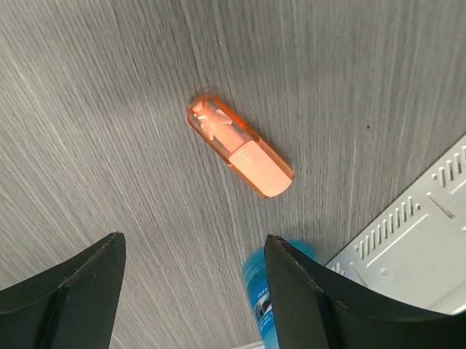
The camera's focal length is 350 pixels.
[request] I'm about to grab the orange highlighter at (225, 131). How wide is it?
[reply] 2.4 cm
